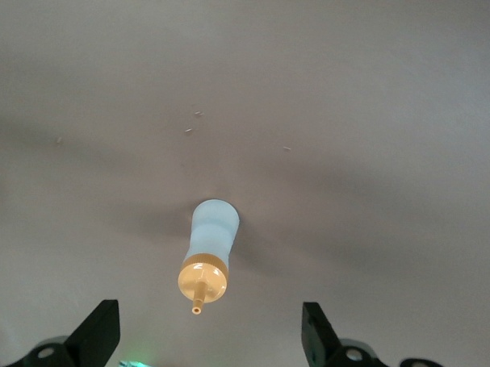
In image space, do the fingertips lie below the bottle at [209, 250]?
Yes

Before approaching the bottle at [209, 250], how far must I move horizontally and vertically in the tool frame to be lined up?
Left 0.6 in, then down 0.9 in

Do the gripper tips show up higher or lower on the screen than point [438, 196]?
Lower

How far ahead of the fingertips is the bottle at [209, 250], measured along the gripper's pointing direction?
Approximately 7.3 in

